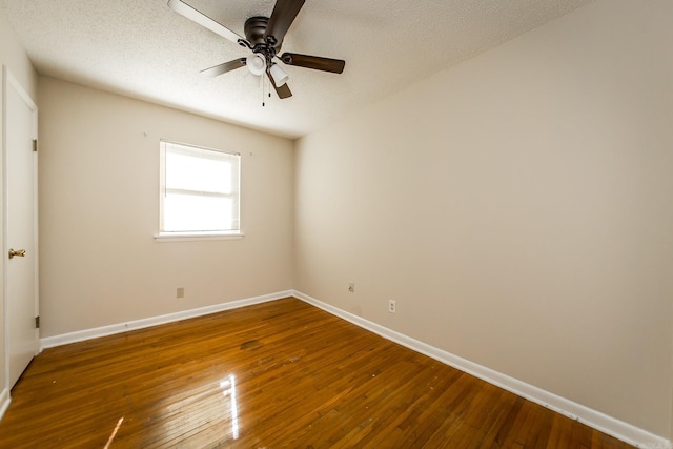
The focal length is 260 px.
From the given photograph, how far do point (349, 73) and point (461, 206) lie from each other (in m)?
1.53

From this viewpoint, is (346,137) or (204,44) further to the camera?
(346,137)

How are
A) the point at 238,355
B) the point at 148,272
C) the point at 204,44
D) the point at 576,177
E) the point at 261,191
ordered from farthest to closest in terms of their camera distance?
the point at 261,191
the point at 148,272
the point at 238,355
the point at 204,44
the point at 576,177

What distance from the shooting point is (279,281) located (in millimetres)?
4094

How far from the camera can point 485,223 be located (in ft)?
6.71

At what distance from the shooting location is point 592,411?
5.15 feet

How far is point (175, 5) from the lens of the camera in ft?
4.47

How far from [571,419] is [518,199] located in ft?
4.66

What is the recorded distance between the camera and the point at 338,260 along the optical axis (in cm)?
342

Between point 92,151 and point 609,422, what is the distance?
182 inches

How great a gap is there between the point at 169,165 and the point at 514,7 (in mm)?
3518

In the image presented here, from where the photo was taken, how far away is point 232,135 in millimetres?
3582

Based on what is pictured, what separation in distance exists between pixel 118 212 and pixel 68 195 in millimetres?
404

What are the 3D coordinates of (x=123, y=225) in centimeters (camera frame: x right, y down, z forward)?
(-230, 1, 282)

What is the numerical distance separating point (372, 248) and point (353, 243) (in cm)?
31

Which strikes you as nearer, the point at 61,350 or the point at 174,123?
the point at 61,350

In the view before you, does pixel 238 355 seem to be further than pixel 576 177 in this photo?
Yes

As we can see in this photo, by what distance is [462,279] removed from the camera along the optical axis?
2.18 meters

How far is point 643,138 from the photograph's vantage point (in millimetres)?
1432

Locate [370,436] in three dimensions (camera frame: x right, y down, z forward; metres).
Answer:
(0.19, 1.21, 1.48)

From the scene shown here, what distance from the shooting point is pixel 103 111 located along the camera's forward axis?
2697mm

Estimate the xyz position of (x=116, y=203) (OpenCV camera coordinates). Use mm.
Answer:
(-2343, -224, 2775)

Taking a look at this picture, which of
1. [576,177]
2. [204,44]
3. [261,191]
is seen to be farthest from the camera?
[261,191]
